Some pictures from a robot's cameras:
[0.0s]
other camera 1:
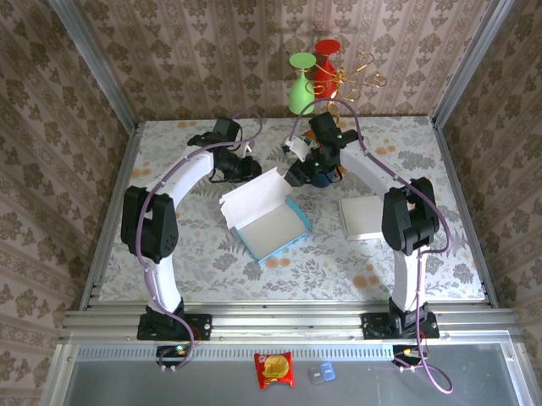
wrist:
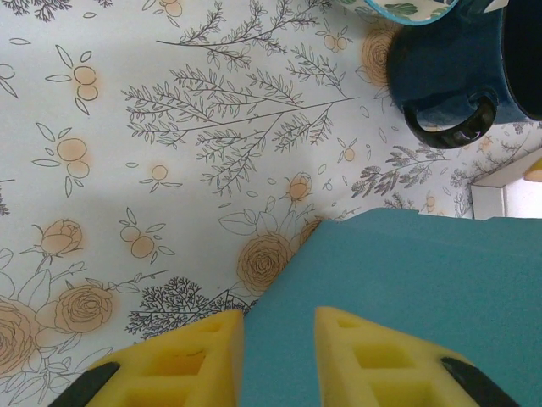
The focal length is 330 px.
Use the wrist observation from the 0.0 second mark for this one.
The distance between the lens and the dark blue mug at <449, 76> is 201 mm.
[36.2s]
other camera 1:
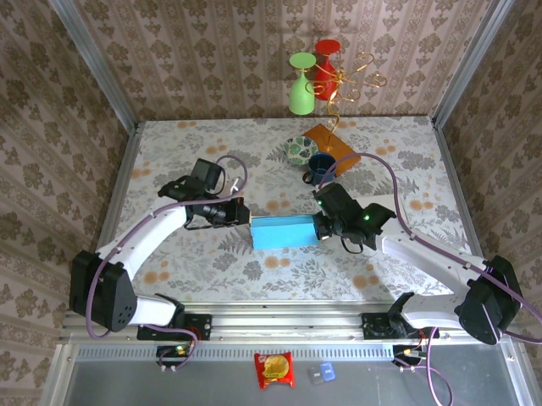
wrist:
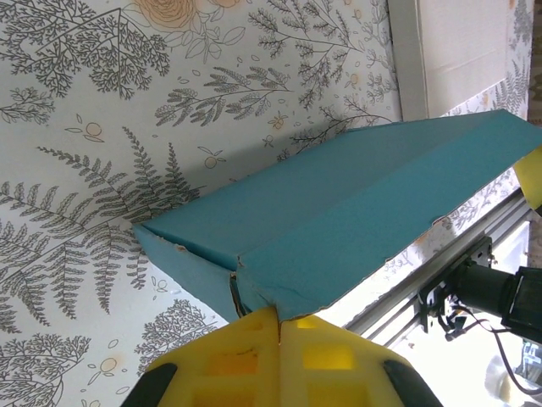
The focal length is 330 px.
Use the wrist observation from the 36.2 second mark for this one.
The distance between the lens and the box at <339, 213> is 115 mm.
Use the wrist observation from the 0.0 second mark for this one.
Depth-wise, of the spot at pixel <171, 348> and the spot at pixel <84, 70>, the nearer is the spot at pixel <171, 348>.
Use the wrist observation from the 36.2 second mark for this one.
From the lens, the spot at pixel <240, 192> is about 197 mm away.
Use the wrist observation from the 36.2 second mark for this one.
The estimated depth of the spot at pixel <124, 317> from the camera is 207 mm.
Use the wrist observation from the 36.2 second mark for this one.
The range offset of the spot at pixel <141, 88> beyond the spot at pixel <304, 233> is 84 mm.
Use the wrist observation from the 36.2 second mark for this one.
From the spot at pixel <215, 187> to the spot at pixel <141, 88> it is 78 mm.
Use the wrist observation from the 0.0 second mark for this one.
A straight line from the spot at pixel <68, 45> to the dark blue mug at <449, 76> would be 212 mm long.
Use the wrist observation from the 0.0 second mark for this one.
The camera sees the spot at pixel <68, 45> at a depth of 157 mm.
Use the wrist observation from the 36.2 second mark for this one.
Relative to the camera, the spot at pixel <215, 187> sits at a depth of 232 mm.
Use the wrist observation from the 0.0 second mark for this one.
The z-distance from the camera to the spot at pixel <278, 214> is 220 mm.
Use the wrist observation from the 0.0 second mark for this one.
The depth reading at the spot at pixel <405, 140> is 264 mm.
